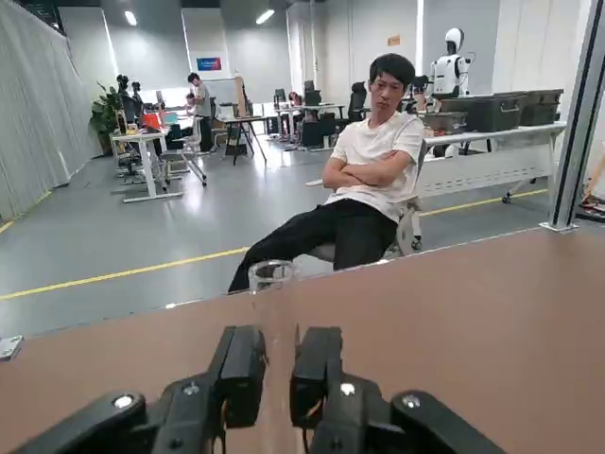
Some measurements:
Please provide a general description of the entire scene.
The photo shows a spacious indoor workspace with a grey floor, desks, and assorted equipment. A man in a white shirt and black trousers sits with his arms crossed beyond a brown tabletop, while a black gripper is positioned around a clear tube in the foreground. A white and black humanoid robot and other people are visible in the background.
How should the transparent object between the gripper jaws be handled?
Gently, with light, even pressure.
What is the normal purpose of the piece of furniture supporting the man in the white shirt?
A chair is normally used to provide a seat for one person.
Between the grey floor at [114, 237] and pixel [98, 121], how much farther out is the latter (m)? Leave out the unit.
3.67
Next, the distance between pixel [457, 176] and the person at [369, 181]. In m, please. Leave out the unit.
1.36
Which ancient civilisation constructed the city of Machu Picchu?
The Inca civilisation.
